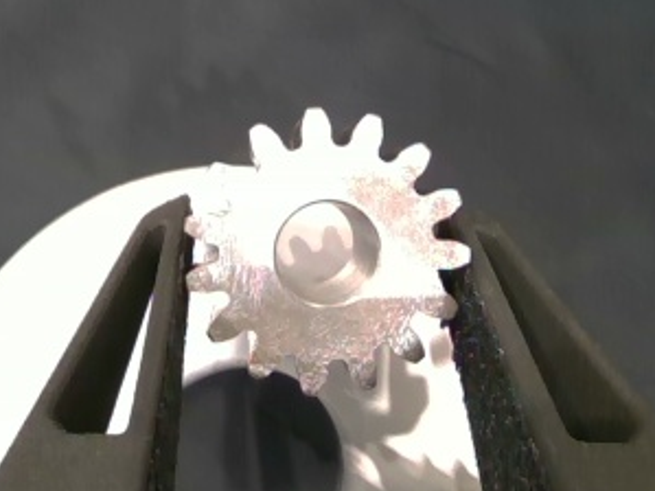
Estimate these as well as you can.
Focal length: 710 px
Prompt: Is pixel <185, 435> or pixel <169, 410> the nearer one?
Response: pixel <169, 410>

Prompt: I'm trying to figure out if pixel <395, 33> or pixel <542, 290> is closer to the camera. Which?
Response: pixel <542, 290>

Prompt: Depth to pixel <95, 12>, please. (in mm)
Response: about 164 mm

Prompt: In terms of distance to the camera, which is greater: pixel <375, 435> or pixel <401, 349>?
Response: pixel <375, 435>

